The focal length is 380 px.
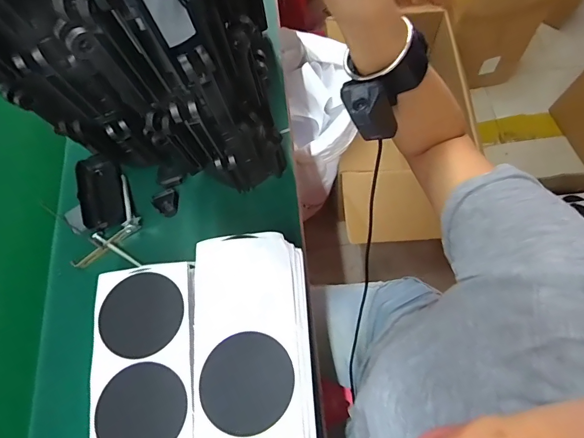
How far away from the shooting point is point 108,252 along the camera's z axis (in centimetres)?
56.2

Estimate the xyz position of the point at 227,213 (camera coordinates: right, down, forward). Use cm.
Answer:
(-9.3, -0.9, 56.8)

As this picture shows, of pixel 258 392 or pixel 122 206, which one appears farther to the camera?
pixel 122 206

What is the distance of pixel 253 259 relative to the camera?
1.475 feet

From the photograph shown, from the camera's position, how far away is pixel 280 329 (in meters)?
0.421

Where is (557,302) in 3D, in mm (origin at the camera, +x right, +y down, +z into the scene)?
(138, 44, 188)

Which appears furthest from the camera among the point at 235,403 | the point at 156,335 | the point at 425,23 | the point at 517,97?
the point at 517,97

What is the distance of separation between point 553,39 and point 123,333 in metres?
1.598

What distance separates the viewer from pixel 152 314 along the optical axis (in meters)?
0.472

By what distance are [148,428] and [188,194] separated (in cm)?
29.4

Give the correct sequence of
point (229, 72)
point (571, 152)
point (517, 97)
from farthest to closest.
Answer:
1. point (517, 97)
2. point (571, 152)
3. point (229, 72)

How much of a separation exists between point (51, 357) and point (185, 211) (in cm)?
25.0

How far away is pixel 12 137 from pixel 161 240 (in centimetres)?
60.1

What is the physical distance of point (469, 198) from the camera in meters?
0.282

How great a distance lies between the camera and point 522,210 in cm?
23.2

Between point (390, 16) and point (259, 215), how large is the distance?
0.357m

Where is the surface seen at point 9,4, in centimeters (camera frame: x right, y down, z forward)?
(-21.7, -16.6, 30.8)

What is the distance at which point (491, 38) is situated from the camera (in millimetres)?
1152

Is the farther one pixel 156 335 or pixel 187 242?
pixel 187 242

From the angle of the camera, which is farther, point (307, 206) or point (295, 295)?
point (307, 206)

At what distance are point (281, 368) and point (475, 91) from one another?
1349 mm

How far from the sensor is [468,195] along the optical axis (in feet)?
0.937

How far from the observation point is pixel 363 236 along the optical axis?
951mm
